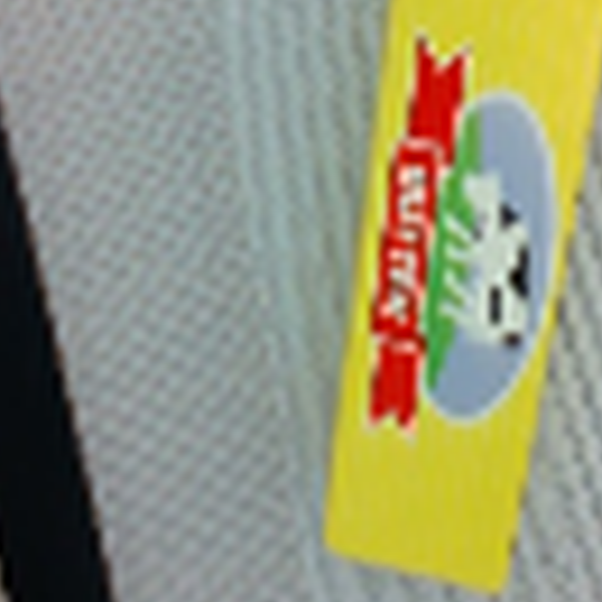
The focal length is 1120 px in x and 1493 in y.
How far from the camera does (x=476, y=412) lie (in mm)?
216

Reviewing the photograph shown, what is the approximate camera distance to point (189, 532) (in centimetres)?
23.0

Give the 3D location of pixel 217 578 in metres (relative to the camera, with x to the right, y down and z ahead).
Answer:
(-0.017, 0.043, 0.233)

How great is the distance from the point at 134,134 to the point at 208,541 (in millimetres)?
65

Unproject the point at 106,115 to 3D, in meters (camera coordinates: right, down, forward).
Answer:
(-0.036, -0.025, 0.206)

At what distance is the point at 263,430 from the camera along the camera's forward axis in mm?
224

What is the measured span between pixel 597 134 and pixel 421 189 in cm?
3.3

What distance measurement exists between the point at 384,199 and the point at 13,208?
0.232ft

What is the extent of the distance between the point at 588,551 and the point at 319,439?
58 mm

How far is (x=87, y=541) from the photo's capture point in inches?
9.20

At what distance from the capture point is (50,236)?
0.699ft

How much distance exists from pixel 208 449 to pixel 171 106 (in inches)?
2.07

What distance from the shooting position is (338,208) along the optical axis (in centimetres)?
21.1

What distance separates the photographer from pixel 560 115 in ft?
0.661

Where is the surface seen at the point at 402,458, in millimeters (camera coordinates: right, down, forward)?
(20, 23, 220)

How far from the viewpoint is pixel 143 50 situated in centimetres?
20.3

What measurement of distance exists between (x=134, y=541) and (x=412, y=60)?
92mm

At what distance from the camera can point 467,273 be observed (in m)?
0.210
